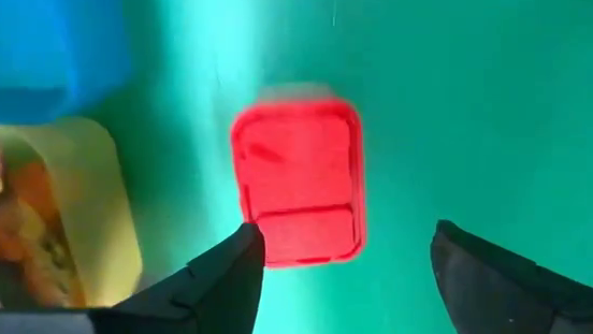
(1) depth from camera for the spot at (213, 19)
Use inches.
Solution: Approximately 7.3 inches.
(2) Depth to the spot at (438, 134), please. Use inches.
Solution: Its depth is about 8.2 inches.
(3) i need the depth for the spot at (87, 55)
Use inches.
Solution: Roughly 5.7 inches from the viewpoint.
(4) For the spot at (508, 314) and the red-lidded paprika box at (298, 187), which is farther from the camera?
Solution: Looks like the red-lidded paprika box at (298, 187).
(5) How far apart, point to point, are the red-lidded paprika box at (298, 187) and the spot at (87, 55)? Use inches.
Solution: I'd say 3.9 inches.
